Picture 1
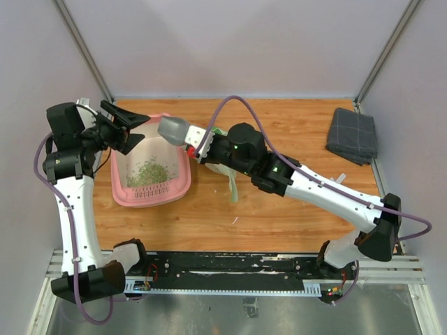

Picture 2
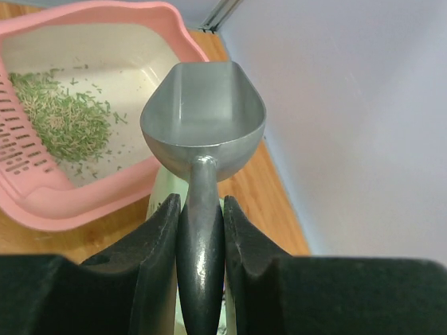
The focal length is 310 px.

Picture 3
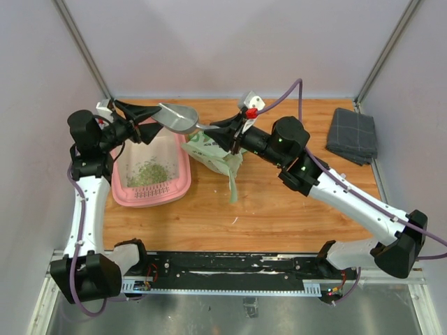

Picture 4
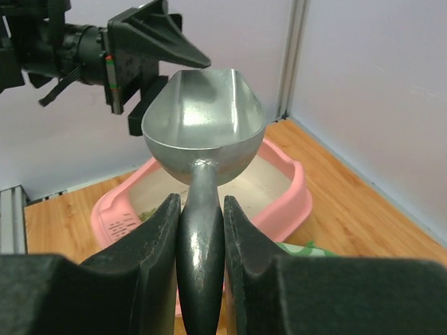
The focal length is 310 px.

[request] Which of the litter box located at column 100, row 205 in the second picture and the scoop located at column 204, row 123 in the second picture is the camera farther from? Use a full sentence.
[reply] When the litter box located at column 100, row 205 in the second picture and the scoop located at column 204, row 123 in the second picture are compared by camera distance, the farther is the litter box.
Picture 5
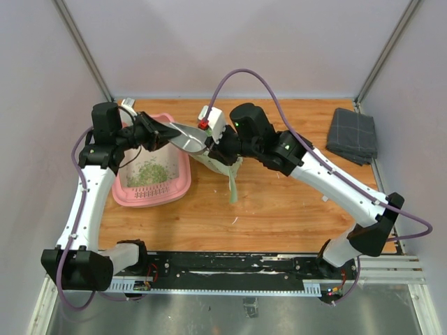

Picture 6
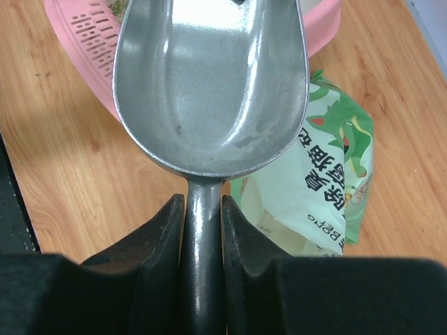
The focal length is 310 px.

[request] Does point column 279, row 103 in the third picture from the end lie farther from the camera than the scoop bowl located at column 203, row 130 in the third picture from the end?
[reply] yes
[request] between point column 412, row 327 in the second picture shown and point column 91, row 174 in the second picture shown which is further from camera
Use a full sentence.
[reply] Between point column 412, row 327 in the second picture shown and point column 91, row 174 in the second picture shown, the more distant from the lens is point column 91, row 174 in the second picture shown.
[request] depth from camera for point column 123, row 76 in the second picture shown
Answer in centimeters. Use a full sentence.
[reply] The depth of point column 123, row 76 in the second picture shown is 56.5 cm.
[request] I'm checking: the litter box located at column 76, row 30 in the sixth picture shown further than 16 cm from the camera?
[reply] yes
